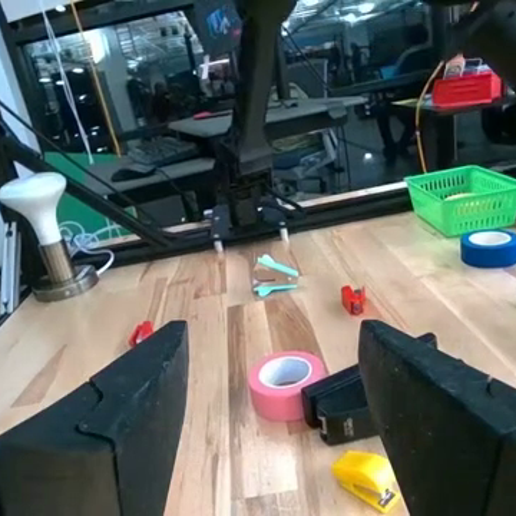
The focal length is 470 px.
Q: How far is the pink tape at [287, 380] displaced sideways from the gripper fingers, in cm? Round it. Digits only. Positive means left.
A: -3
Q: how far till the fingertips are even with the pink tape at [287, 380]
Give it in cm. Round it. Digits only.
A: 21
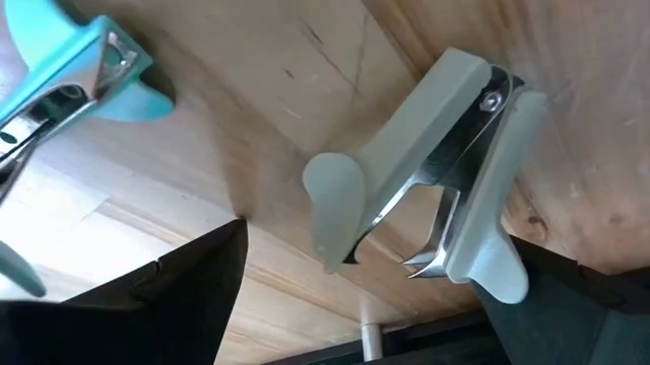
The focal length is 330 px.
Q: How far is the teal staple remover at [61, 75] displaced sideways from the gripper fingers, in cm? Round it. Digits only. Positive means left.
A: 6
